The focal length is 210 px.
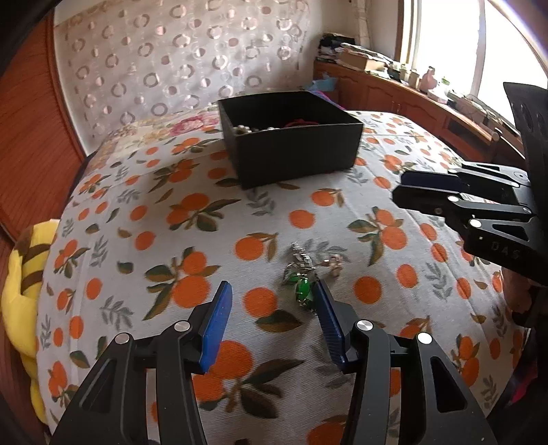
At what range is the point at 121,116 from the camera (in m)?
1.356

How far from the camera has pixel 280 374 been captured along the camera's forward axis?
0.328 ft

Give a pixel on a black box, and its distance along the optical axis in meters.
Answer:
(291, 147), 0.173 meters

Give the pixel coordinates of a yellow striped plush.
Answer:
[21, 284]

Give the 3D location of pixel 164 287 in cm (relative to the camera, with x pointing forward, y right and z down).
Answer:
(13.3, -7.8, 3.9)

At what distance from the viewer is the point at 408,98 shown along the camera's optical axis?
0.976 meters

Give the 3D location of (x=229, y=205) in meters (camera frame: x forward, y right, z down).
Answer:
(0.182, -0.039, -0.024)

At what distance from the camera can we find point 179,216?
176mm

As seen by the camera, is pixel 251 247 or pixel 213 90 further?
pixel 213 90

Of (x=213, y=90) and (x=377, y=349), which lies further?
(x=213, y=90)

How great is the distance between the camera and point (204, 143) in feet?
0.858

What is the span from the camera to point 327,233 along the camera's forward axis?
6.38 inches

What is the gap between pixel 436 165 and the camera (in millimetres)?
242

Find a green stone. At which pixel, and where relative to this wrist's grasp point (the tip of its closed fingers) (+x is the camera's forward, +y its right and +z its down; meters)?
(301, 277), offset (0.005, 0.019, -0.005)

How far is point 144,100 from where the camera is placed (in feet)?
4.468

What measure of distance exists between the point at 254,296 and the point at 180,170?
0.175 metres

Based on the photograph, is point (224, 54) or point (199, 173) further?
point (224, 54)

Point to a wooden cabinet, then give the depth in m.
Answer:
(411,99), 0.959 m

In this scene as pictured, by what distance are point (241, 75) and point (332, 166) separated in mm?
2000

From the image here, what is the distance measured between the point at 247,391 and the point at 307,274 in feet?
0.279

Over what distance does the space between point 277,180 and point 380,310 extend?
0.475 ft
